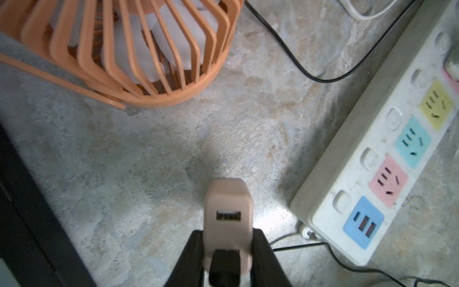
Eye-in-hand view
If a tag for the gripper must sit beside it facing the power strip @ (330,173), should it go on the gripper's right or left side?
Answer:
right
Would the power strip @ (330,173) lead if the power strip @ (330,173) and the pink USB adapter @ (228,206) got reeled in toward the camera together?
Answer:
no
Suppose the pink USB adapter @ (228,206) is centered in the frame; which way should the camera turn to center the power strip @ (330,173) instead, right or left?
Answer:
right
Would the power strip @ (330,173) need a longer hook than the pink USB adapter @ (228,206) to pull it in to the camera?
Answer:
yes
